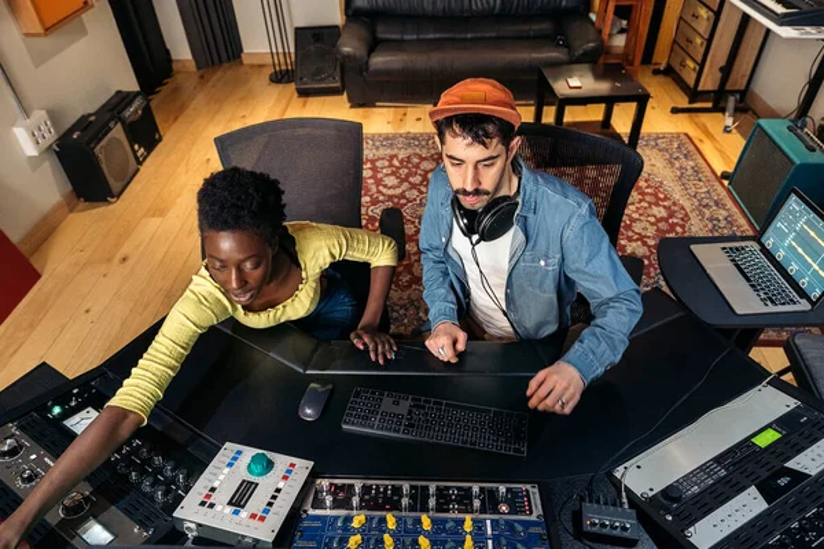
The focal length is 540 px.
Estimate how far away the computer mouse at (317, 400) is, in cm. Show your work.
Edge pixels: (323, 383), (305, 421)
Real span ≈ 8.7 cm
Span in the image = √((323 − 305)² + (421 − 383)²) = 42 px
Distance from the camera = focal length × real span ÷ span in the image = 540 × 8.7 ÷ 42 = 111.9 cm
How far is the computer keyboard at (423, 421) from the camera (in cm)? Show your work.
Edge pixels: (344, 409), (528, 436)
Real span ≈ 37.4 cm
Span in the image = √((528 − 344)² + (436 − 409)²) = 186 px
Distance from the camera = focal length × real span ÷ span in the image = 540 × 37.4 ÷ 186 = 108.6 cm
